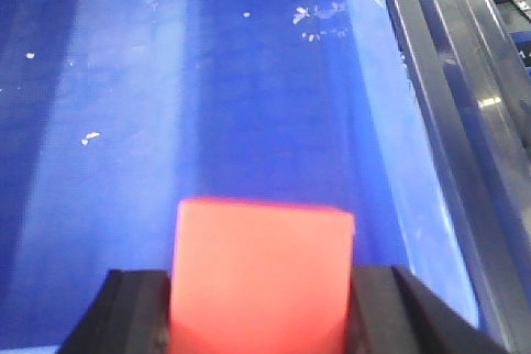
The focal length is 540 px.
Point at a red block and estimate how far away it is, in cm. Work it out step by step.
Location: (262, 291)
Opposite edges: (171, 285), (349, 299)
Apparent span = √((349 - 171)² + (299 - 285)²) = 179 px
Physical span ≈ 3.5 cm
Distance from the camera = focal length · physical span / apparent span = 540 · 3.5 / 179 = 10.6 cm
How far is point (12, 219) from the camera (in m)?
0.428
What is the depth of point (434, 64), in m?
0.506
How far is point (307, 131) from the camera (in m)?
0.440
